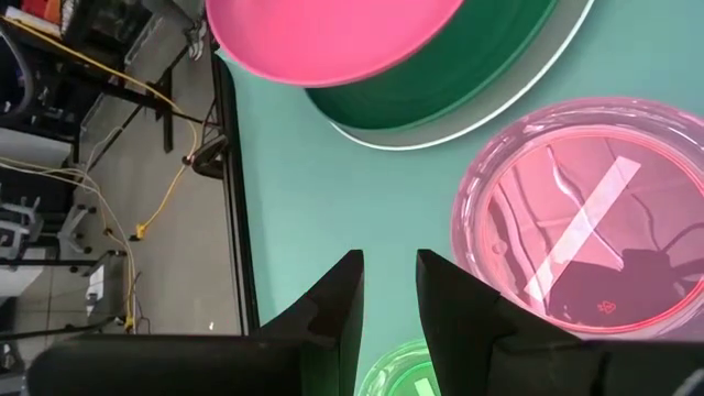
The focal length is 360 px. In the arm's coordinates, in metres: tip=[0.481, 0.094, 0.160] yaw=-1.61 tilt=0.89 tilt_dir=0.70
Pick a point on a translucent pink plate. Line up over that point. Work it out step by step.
Translucent pink plate: at (595, 220)
Spot straight below the gripper: (531, 280)
Error right in the image ≈ 0.041 m
Error up in the image ≈ 0.034 m
Image right, in the arm's axes = (cos(yaw), sin(yaw)) = (cos(-1.61), sin(-1.61)) = (-0.039, -0.999)
Image up, in the arm's axes = (-sin(yaw), cos(yaw)) = (0.999, -0.039)
Move = error right · image right + error up · image up = 0.041 · (-0.039, -0.999) + 0.034 · (0.999, -0.039) = (0.032, -0.042) m
Target = tip + move = (0.481, 0.094) + (0.032, -0.042) = (0.513, 0.052) m
Distance to move = √(0.032² + (-0.042)²) = 0.053 m
Lined up already (within 0.02 m)? 0.053 ≥ 0.02, so no
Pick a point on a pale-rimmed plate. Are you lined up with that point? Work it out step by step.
Pale-rimmed plate: at (441, 139)
Spot straight below the gripper: (531, 280)
Error right in the image ≈ -0.046 m
Error up in the image ≈ 0.105 m
Image right, in the arm's axes = (cos(yaw), sin(yaw)) = (cos(-1.61), sin(-1.61)) = (-0.039, -0.999)
Image up, in the arm's axes = (-sin(yaw), cos(yaw)) = (0.999, -0.039)
Move = error right · image right + error up · image up = -0.046 · (-0.039, -0.999) + 0.105 · (0.999, -0.039) = (0.107, 0.042) m
Target = tip + move = (0.481, 0.094) + (0.107, 0.042) = (0.588, 0.136) m
Distance to move = √(0.107² + 0.042²) = 0.115 m
Lined up (within 0.02 m)? 0.115 ≥ 0.02, so no
